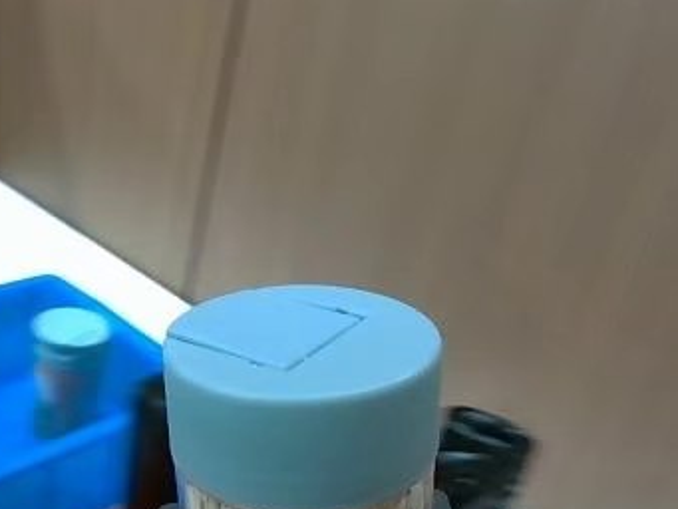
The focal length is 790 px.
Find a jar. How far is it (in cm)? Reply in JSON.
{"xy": [299, 388], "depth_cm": 11.3}
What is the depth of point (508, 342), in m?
0.547
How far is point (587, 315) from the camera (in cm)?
50.6
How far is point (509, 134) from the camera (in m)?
0.513
